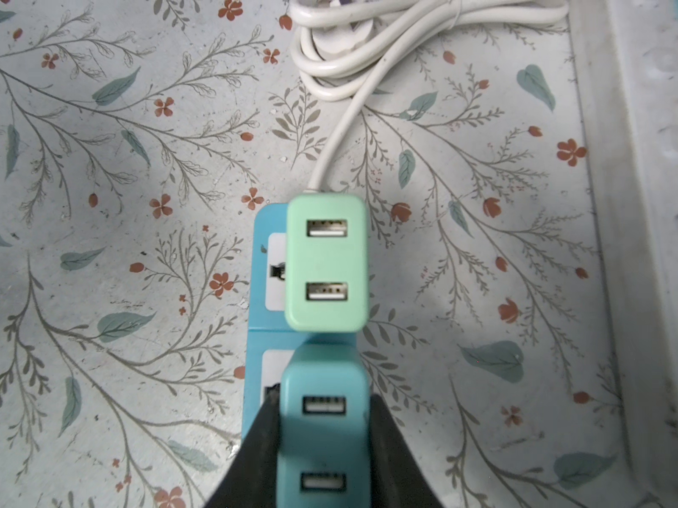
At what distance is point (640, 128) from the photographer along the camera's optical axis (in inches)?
5.87

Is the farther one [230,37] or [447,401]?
[230,37]

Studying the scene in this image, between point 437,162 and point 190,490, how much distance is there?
0.215m

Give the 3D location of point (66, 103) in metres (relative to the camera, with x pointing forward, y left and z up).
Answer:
(0.174, 0.177, 0.092)

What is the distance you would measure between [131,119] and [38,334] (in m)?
0.130

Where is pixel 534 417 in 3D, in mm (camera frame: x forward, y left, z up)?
(154, -100, -79)

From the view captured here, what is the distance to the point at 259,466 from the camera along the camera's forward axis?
62mm

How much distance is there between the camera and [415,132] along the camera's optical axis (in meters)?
0.178

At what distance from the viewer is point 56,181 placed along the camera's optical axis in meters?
0.166

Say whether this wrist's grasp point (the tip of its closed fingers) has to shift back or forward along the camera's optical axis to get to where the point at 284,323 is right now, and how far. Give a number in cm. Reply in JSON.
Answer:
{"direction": "forward", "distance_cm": 3.1}

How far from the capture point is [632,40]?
15.8 centimetres

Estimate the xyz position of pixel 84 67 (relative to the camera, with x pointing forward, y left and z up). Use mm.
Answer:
(179, 169, 117)

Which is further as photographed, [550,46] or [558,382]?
[550,46]

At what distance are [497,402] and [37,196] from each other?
0.286 m

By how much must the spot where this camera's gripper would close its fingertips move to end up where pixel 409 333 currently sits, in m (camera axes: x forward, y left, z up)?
(0.063, -0.043, 0.008)

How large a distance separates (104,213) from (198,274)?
2.71 inches

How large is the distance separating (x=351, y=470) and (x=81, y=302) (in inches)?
6.70

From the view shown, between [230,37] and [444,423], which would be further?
[230,37]

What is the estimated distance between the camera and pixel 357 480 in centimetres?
6.5

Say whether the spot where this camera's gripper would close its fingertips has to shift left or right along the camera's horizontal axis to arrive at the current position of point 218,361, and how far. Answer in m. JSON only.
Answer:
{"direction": "left", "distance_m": 0.060}

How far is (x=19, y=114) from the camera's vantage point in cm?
17.2

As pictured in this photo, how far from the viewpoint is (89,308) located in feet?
0.507

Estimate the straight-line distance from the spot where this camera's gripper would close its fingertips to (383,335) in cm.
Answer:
7.0

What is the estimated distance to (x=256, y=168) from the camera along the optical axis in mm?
171

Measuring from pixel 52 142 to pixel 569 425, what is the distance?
1.095 feet
